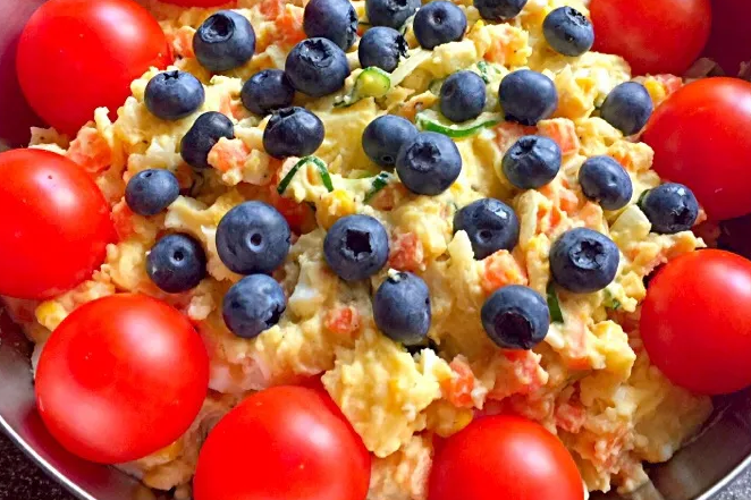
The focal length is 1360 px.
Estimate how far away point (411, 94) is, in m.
0.297
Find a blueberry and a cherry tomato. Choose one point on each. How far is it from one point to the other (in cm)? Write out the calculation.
Blueberry: at (252, 238), depth ~ 26.9 cm
Cherry tomato: at (280, 479), depth ~ 25.2 cm
Gap in the image plane ~ 4.5 cm
Depth gap = 26.9 - 25.2 = 1.7 cm
Total distance = sqrt(gap in the image plane**2 + depth gap**2) = sqrt(4.5**2 + 1.7**2) = 4.8 cm
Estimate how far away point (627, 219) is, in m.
0.289
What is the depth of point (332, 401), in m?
0.264
